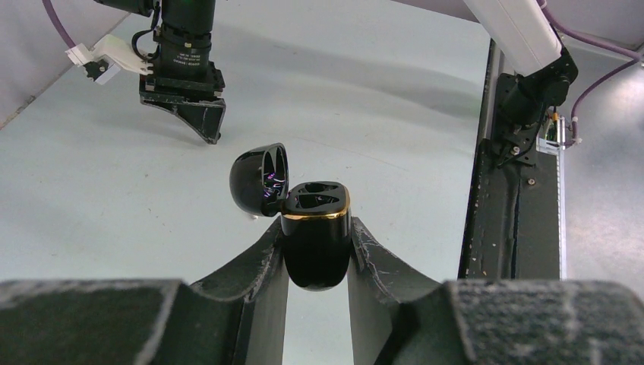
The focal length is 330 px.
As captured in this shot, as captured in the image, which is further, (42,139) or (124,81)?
(124,81)

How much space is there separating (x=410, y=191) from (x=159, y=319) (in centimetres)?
47.1

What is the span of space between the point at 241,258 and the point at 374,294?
46mm

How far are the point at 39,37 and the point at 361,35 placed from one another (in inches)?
21.83

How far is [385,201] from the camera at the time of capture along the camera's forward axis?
1.547ft

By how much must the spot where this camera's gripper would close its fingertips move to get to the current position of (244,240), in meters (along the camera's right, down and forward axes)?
(-0.103, 0.057, 0.281)

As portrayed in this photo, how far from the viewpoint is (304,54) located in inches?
24.42

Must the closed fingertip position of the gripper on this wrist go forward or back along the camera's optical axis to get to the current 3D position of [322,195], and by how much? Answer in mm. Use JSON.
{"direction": "back", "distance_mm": 38}

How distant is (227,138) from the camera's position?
1.680 ft

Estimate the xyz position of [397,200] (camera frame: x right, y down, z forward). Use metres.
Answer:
(0.106, 0.025, 0.475)

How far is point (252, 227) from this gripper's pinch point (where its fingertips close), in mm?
309

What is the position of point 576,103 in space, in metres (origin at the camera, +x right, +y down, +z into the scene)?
(0.459, -0.145, 0.589)

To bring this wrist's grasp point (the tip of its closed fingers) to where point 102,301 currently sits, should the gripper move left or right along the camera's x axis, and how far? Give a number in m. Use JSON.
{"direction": "left", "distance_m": 0.021}

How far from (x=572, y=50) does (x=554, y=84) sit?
0.334 meters

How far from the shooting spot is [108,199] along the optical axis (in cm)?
44.8

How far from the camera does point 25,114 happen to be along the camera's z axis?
514 millimetres

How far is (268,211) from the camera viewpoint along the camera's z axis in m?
0.103

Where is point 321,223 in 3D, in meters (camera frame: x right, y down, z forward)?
(-0.001, 0.012, 0.098)

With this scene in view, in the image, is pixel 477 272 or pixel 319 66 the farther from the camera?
pixel 319 66

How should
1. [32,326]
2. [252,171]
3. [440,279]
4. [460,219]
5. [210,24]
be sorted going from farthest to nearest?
[460,219], [440,279], [210,24], [252,171], [32,326]

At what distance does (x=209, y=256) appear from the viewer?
0.417m

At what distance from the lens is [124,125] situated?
513 millimetres

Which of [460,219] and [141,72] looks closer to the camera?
[141,72]

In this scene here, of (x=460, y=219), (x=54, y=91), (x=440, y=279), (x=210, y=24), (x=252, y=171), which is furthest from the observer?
(x=54, y=91)

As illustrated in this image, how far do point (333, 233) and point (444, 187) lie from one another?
42.9 cm

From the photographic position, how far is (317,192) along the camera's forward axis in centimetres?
11.3

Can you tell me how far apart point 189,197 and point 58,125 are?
0.258 meters
